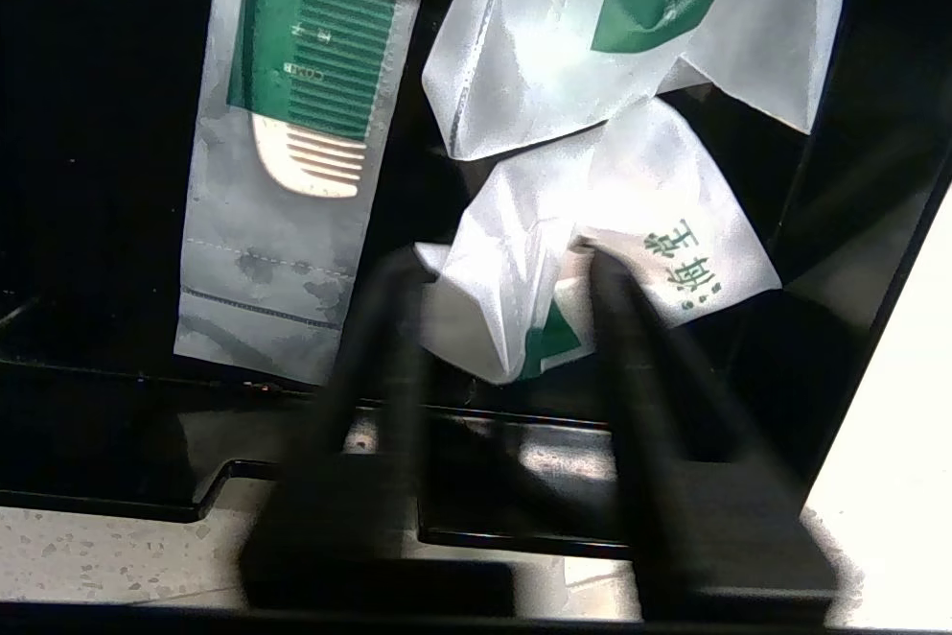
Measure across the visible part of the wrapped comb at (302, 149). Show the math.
Physical span ≈ 4.0 cm
Edge pixels: (196, 126), (378, 167)
Span in the image = √((378 - 196)² + (167 - 126)²) = 187 px
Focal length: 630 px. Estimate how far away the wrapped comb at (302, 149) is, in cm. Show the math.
Distance = focal length · physical span / span in the image = 630 · 4.0 / 187 = 13.5 cm
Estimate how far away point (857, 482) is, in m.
0.187
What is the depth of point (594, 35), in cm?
10.0
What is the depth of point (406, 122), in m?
0.133
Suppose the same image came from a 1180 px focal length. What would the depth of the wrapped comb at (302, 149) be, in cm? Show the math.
Distance = focal length · physical span / span in the image = 1180 · 4.0 / 187 = 25.2 cm
